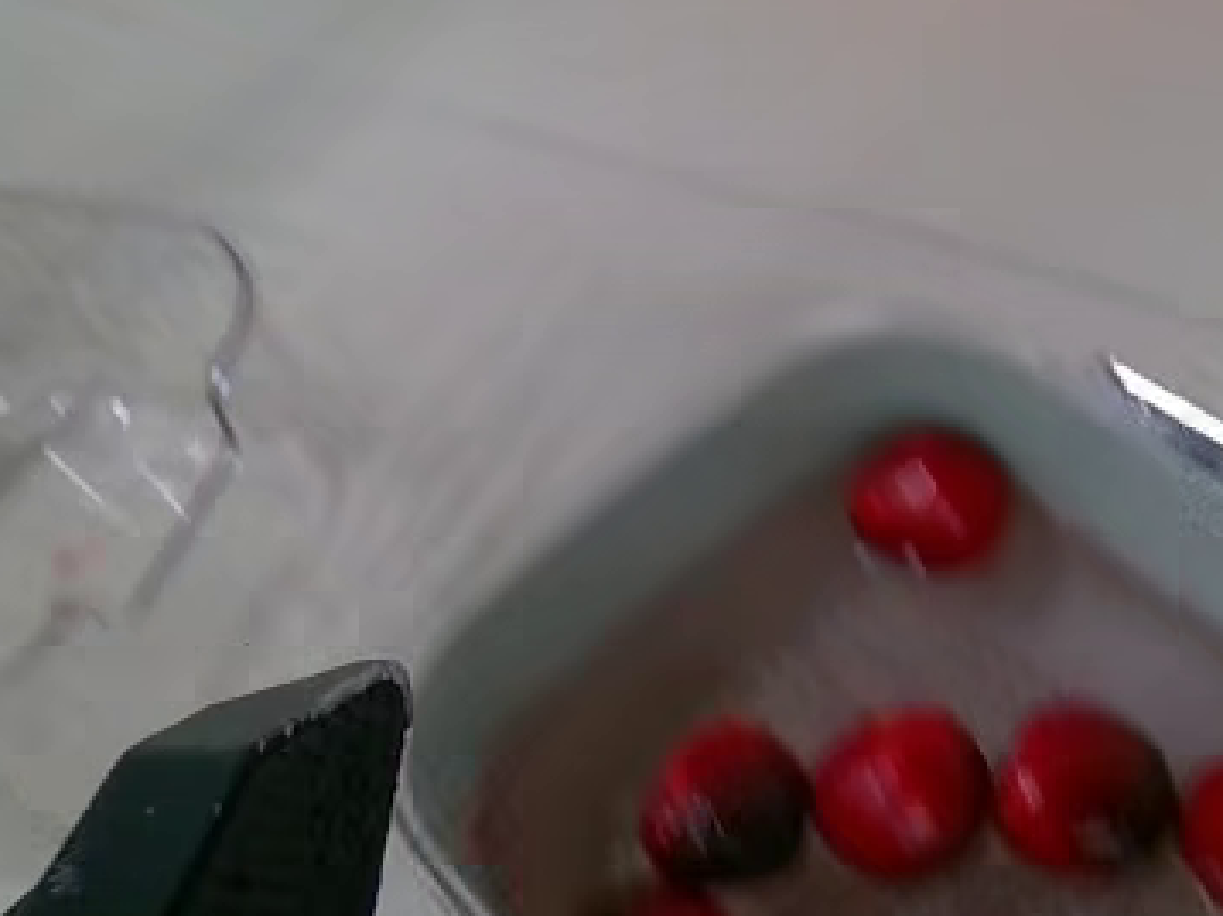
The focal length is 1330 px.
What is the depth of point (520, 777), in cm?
27.0
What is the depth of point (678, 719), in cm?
28.1
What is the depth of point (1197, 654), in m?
0.258
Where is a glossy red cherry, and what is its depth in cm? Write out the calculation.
Position in the image: (1088, 787)
Opposite edges: (1008, 755), (1164, 833)
Size in pixels = sqrt((1164 - 1008)**2 + (833 - 755)**2) = 174 px
Actual size ~ 3.0 cm
Distance = focal length * actual size / size in pixels = 1330 * 3.0 / 174 = 22.9 cm
